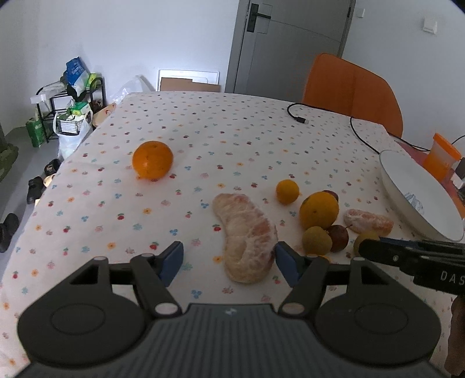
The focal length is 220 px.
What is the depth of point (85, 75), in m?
1.17
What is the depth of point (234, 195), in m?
0.20
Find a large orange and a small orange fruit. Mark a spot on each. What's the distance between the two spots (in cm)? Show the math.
Large orange: at (152, 159), depth ≈ 20.2 cm
Small orange fruit: at (286, 188), depth ≈ 21.3 cm
Difference in the image plane ≈ 13.6 cm
Depth difference = 21.3 - 20.2 = 1.1 cm
Straight-line distance = √(difference in the image plane² + depth difference²) = √(13.6² + 1.1²) = 13.6 cm
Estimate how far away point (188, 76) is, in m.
1.43
